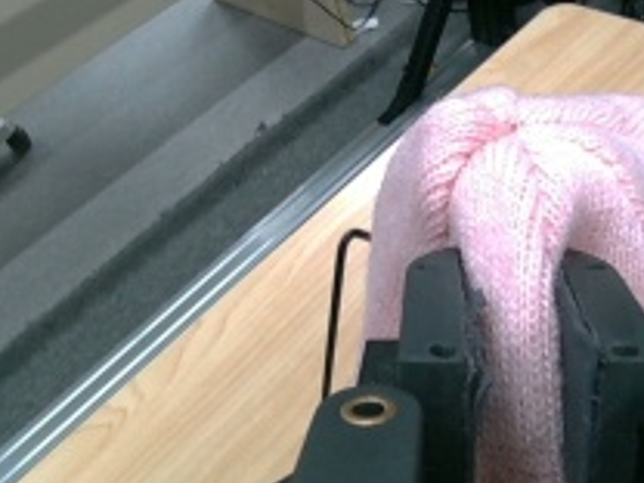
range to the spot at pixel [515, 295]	0.1 meters
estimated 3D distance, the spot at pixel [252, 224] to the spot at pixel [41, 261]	0.5 meters
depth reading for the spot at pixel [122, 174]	1.6 meters
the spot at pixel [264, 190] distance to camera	1.4 meters
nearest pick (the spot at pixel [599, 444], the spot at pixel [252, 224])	the spot at pixel [599, 444]
